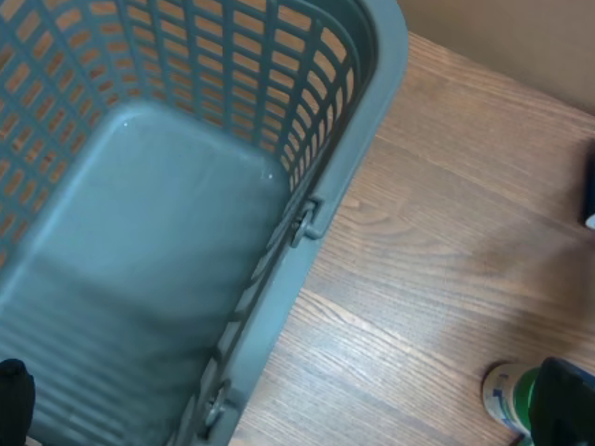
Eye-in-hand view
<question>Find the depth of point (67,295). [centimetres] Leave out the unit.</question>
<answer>43.2</answer>
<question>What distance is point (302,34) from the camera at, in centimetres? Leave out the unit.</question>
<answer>29.8</answer>
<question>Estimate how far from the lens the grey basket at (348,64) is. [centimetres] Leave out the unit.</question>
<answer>28.6</answer>
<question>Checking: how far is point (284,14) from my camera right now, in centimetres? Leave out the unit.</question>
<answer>29.6</answer>
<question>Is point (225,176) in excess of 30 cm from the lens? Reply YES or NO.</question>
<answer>YES.</answer>
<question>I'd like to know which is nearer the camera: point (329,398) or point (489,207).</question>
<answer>point (329,398)</answer>
